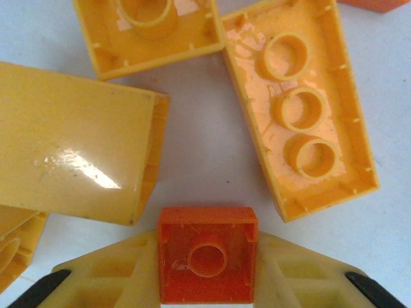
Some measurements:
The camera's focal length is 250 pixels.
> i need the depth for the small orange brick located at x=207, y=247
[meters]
Maybe 0.088 m.
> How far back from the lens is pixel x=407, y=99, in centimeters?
Depth: 8.5 cm.
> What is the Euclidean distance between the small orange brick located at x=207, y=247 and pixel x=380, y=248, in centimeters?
Best guess: 6.8 cm.
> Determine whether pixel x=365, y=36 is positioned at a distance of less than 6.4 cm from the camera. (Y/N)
N
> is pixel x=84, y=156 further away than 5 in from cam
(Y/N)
N
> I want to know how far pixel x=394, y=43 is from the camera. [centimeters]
Maybe 8.1 cm.
